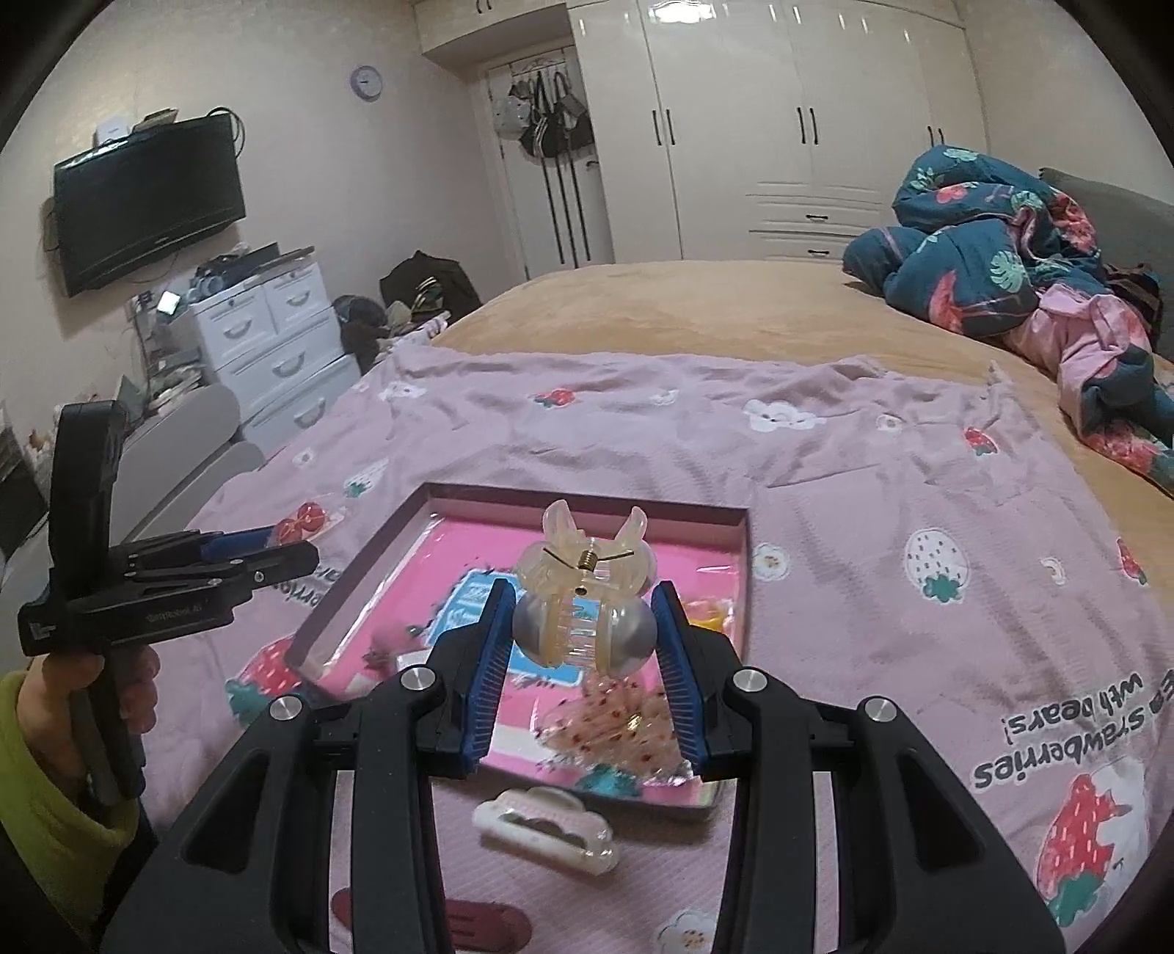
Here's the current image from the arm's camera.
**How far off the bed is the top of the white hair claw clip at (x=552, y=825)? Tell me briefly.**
Its top is 2.3 centimetres up.

